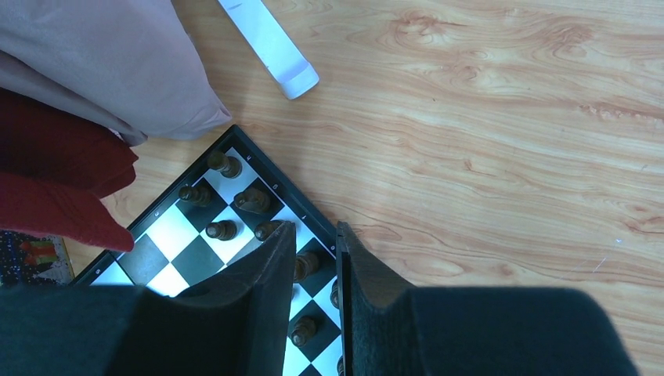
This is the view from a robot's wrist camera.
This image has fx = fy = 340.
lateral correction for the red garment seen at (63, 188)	Left: 0.12 m.
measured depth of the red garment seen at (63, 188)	0.15 m.
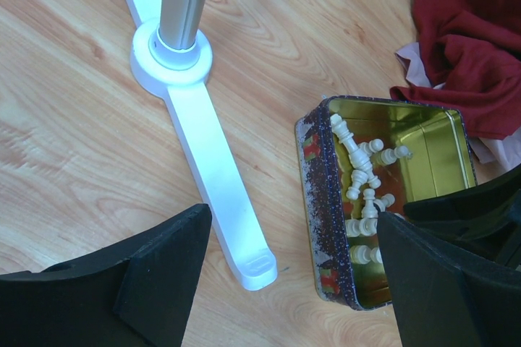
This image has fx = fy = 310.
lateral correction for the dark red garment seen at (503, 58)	Right: 0.21 m.
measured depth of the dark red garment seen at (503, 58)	0.32 m.
